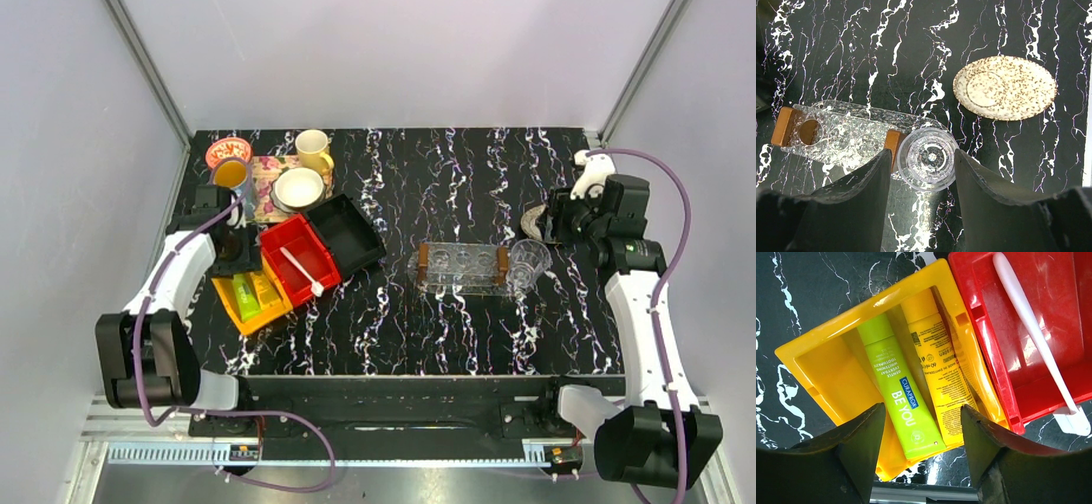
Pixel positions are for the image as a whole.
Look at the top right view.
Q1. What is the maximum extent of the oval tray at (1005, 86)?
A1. 17.7 cm

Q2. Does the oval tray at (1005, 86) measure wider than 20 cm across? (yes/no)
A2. no

